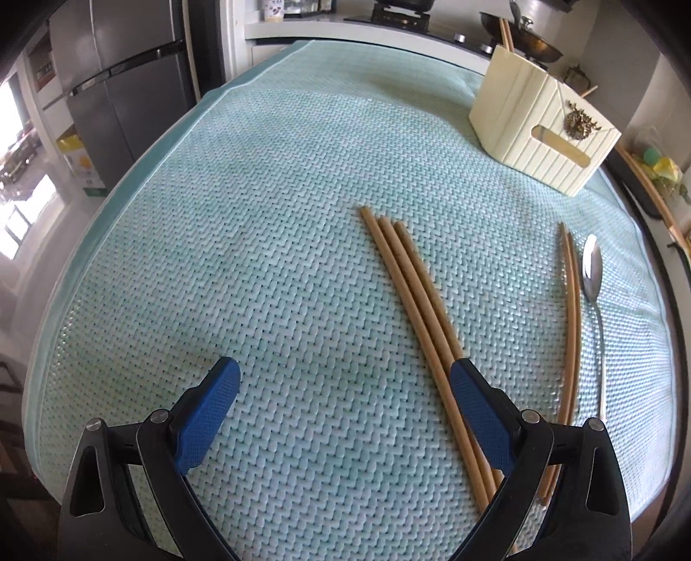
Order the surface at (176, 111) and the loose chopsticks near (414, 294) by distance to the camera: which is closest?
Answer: loose chopsticks near (414, 294)
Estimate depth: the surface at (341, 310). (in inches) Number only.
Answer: 5.6
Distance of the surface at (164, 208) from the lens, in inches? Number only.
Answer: 6.5
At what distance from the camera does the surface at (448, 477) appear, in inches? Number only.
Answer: 4.0
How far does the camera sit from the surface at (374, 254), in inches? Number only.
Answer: 6.4
